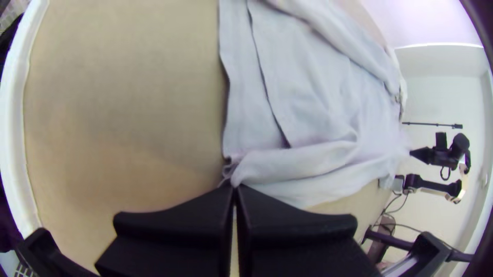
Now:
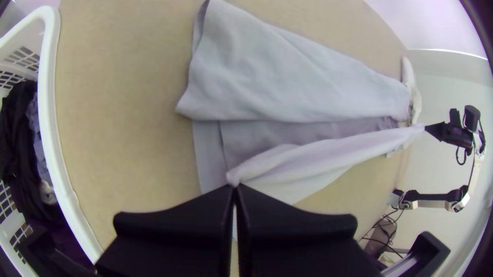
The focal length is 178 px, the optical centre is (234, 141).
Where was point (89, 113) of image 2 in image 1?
out of view
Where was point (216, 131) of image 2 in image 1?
[243, 9]
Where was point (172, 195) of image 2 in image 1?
[177, 67]
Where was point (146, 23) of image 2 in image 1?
out of view
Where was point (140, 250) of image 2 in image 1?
on the gripper
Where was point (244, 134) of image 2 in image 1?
[272, 22]
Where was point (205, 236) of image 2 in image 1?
on the gripper
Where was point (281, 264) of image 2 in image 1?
on the gripper
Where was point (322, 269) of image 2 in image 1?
on the gripper
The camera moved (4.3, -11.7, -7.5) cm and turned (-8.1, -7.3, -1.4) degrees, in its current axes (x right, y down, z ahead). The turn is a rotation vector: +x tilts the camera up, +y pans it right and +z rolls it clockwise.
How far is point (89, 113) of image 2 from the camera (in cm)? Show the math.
Match in image 1: out of view, so can't triangulate
Estimated depth: about 12.5 cm
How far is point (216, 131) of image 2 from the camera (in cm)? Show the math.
Match in image 1: (243, 9)
Lens distortion: too large to triangulate
Estimated depth: about 17.5 cm
